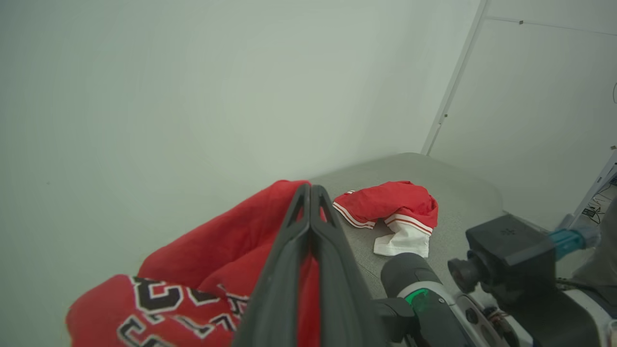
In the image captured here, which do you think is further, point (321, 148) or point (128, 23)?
point (321, 148)

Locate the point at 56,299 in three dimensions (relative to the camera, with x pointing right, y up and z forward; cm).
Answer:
(-47.2, -21.4, 39.8)

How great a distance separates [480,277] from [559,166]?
183.6cm

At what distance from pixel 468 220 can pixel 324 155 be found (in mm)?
497

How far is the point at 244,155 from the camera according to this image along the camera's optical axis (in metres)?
0.58

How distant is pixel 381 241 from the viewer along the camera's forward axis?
504 millimetres

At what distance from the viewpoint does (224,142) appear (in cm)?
52.7

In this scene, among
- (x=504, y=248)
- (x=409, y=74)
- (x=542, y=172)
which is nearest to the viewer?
(x=504, y=248)

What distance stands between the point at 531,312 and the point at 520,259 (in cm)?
4.0

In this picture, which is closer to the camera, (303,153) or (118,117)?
(118,117)

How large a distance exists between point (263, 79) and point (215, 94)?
0.396 ft

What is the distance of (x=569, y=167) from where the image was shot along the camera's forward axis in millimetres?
1303

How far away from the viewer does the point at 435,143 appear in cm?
168.0

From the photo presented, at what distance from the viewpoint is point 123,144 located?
382 millimetres

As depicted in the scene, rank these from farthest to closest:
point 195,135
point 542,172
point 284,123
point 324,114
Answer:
point 542,172 > point 324,114 > point 284,123 > point 195,135

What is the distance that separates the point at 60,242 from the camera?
370 mm

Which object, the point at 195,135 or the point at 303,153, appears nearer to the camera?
the point at 195,135

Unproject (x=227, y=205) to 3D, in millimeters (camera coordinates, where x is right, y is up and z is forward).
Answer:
(-217, -55, 614)

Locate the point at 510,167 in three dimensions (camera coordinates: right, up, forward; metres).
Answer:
(1.294, 0.106, 1.470)

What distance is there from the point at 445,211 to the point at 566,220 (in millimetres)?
1345

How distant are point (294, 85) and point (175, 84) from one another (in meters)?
0.29

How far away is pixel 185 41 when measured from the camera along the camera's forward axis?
383 mm

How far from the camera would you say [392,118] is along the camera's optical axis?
44.05 inches
